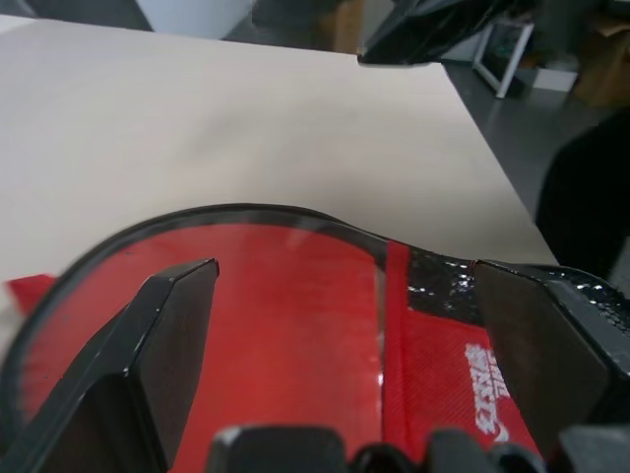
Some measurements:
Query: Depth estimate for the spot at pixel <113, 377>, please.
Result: 5.8 centimetres.
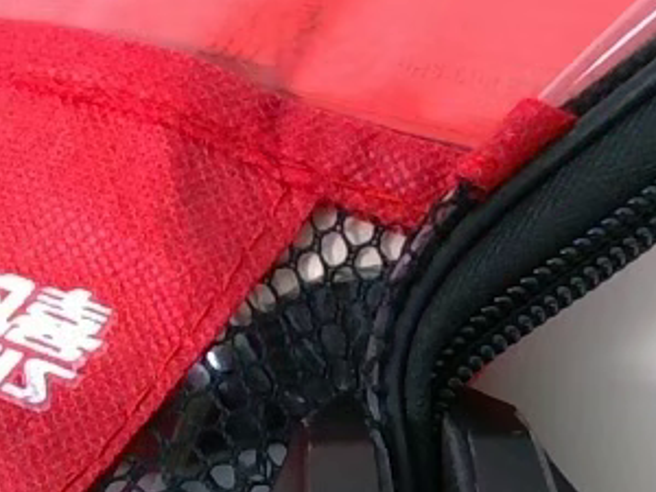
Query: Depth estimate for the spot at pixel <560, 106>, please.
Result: 8.6 centimetres.
